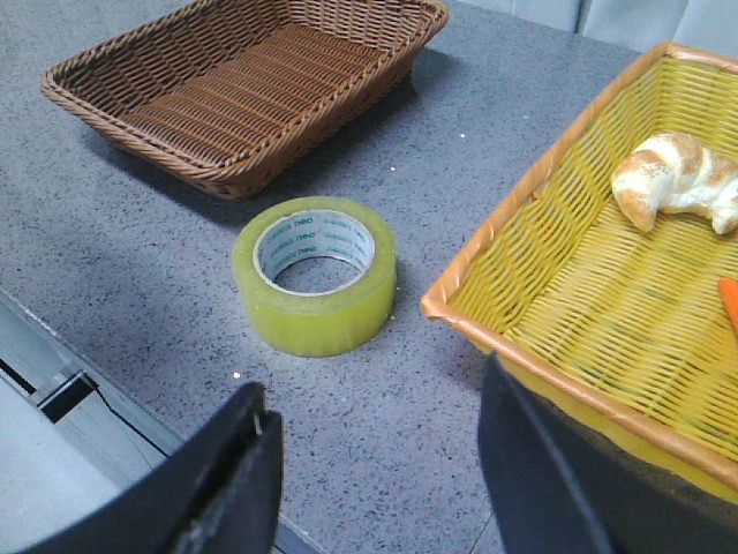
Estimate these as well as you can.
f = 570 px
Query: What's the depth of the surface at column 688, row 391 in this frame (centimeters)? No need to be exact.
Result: About 35 cm.
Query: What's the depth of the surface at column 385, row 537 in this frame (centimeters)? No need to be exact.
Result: About 30 cm.
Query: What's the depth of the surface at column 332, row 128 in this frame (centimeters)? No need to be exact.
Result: About 53 cm.
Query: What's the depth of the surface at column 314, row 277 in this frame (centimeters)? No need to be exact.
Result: About 43 cm.
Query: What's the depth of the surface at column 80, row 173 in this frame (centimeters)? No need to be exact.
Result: About 52 cm.
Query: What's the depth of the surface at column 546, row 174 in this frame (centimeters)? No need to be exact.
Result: About 41 cm.
